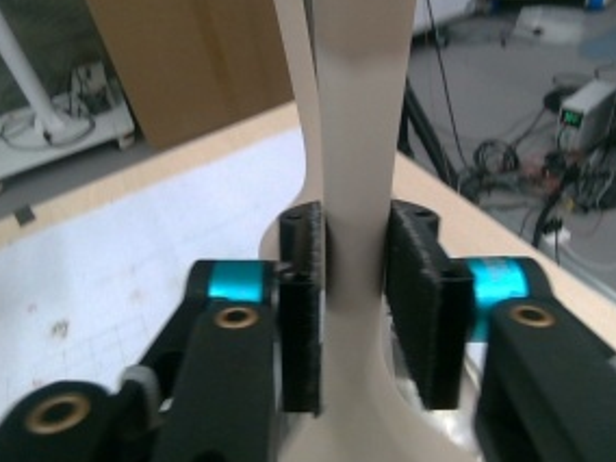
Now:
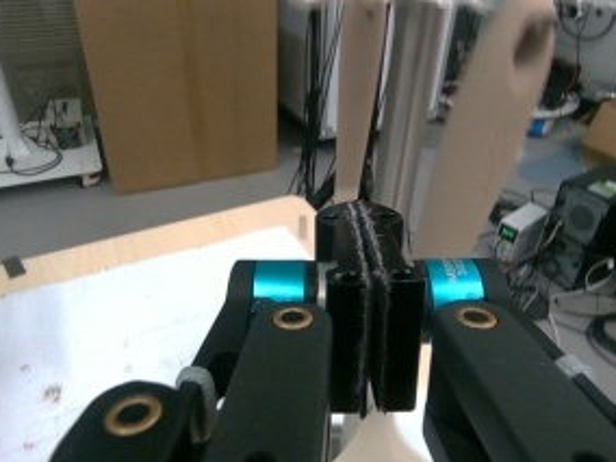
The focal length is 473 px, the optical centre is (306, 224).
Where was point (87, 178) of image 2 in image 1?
[123, 140]
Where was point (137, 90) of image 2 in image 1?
[150, 37]
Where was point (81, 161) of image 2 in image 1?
[113, 123]
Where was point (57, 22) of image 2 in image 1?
out of view
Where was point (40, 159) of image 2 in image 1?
[74, 128]
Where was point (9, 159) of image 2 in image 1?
[47, 134]
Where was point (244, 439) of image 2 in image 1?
on the gripper
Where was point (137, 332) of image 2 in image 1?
[145, 257]
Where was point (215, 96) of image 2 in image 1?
[231, 29]
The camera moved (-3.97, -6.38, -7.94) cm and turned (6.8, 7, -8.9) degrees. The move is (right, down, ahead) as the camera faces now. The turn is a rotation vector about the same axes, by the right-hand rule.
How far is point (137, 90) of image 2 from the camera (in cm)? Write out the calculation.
In image 1: (150, 37)
Lens distortion: small
With the camera's turn undone = (150, 37) rotated by (-6.8, -7, 8.9) degrees = (119, 66)
Shift in y = 66 - 90 = -24 px
Pixels from centre = 66 - 224 = -158 px
Depth = (focal length * move down - pixels from centre * move ahead) / shift = (473 * (-6.38) - (-158) * (-7.94)) / (-24) = (-3017.74 - 1254.52) / (-24) = -4272.26 / (-24) = 178.0 cm
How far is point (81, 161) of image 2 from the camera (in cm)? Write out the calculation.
In image 1: (113, 123)
Lens distortion: small
With the camera's turn undone = (113, 123) rotated by (-6.8, -7, 8.9) degrees = (62, 142)
Shift in x = 62 - 81 = -19 px
Pixels from centre = 62 - 306 = -244 px
Depth = (focal length * move right - pixels from centre * move ahead) / shift = (473 * (-3.97) - (-244) * (-7.94)) / (-19) = (-1877.81 - 1937.36) / (-19) = -3815.17 / (-19) = 200.8 cm
